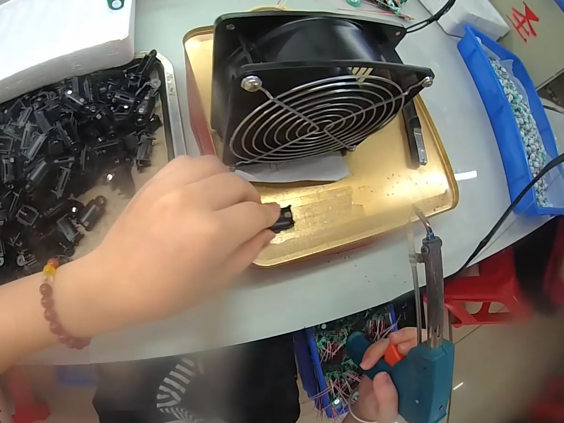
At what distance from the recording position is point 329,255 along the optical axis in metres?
0.292

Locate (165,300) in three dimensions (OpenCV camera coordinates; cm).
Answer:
(-5.9, 4.6, 13.6)

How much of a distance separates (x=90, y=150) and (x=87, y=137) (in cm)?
1.8

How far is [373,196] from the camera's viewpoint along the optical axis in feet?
0.812

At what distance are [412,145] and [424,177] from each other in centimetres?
3.4

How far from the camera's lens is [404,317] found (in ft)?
3.623

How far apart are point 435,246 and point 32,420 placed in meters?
1.401

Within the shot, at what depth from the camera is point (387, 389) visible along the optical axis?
0.212m

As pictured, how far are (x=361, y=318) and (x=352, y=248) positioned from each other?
465 mm

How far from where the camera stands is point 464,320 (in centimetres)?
114.4

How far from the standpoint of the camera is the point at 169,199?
0.421 feet

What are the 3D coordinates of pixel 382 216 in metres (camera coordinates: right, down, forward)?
(0.089, 0.004, 0.245)

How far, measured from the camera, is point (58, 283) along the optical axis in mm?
128

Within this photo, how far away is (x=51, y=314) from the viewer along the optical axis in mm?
118

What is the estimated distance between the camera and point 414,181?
0.262 meters

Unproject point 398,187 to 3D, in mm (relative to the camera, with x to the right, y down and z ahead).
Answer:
(110, -23, 255)

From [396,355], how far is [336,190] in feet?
0.509
